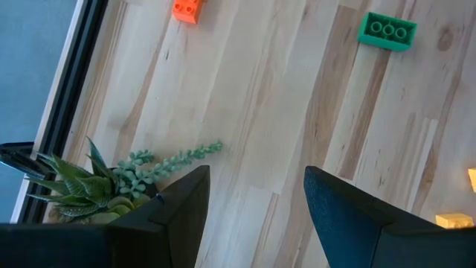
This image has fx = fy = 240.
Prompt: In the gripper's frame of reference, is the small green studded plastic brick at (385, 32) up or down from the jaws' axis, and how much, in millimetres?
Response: up by 77 millimetres

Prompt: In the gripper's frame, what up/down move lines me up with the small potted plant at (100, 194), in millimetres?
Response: down by 86 millimetres

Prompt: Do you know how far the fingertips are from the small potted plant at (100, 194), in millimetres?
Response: 212 millimetres

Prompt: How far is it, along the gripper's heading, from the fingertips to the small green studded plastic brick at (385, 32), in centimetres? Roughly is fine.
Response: 25 centimetres

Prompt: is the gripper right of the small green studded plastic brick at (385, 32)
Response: no

